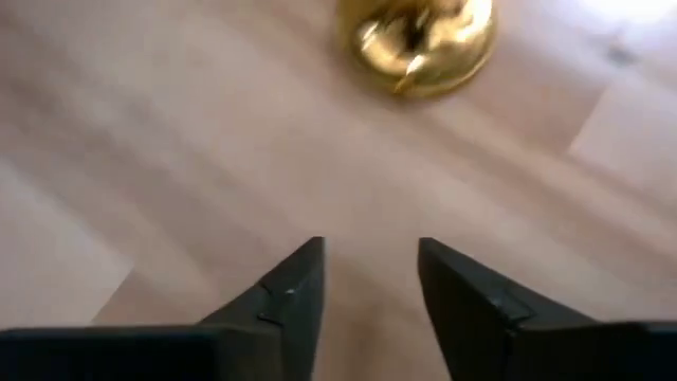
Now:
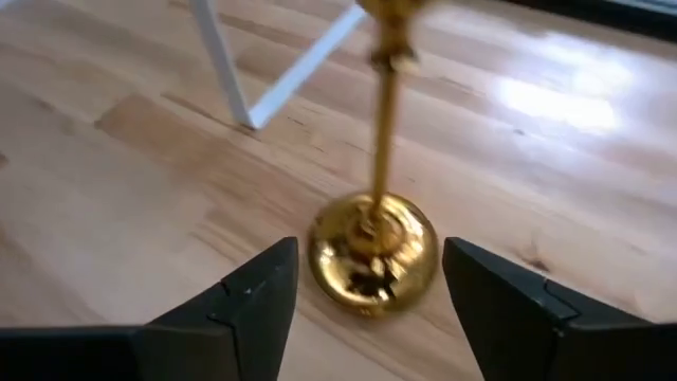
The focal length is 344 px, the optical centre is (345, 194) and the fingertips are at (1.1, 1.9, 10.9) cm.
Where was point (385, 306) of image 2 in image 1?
[417, 76]
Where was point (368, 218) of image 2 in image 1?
out of view
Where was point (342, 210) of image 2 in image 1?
out of view
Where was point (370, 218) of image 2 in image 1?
out of view
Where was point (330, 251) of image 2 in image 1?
[374, 26]
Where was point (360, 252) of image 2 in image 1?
[403, 6]
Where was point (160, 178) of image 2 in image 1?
out of view
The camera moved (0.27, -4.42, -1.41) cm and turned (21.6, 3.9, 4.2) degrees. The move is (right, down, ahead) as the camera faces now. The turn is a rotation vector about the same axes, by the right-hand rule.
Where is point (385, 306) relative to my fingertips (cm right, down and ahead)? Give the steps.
In image 1: (417, 76)
Lens distortion: small
Without the rotation = (417, 76) rotated by (-21.6, -3.9, -4.2) degrees = (386, 207)
Disparity in y = 207 - 306 = -99 px
Pixels from centre = 207 - 194 = 13 px
Depth = (focal length * move down - pixels from centre * move ahead) / disparity = (344 * (-4.42) - 13 * (-1.41)) / (-99) = (-1520.48 - (-18.33)) / (-99) = -1502.15 / (-99) = 15.2 cm
Right of the camera = (x - centre x) * depth / focal length = (385 - 345) * 15.2 / 344 = 1.8 cm
Down from the camera = (y - centre y) * depth / focal length = (306 - 194) * 15.2 / 344 = 4.9 cm
Offset = (right, down, depth) - fingertips = (1.8, 4.9, 15.2) - (1.1, 1.9, 10.9) = (0.7, 3.0, 4.3) cm
Between the fingers? no
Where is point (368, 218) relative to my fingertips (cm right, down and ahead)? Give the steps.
In image 1: out of view, so can't triangulate
Depth by eye: about 17.5 cm
Right of the camera = (x - centre x) * depth / focal length = (368 - 345) * 17.5 / 344 = 1.2 cm
Down from the camera = (y - centre y) * depth / focal length = (218 - 194) * 17.5 / 344 = 1.2 cm
Offset = (right, down, depth) - fingertips = (1.2, 1.2, 17.5) - (1.1, 1.9, 10.9) = (0.1, -0.7, 6.6) cm
Between the fingers? no
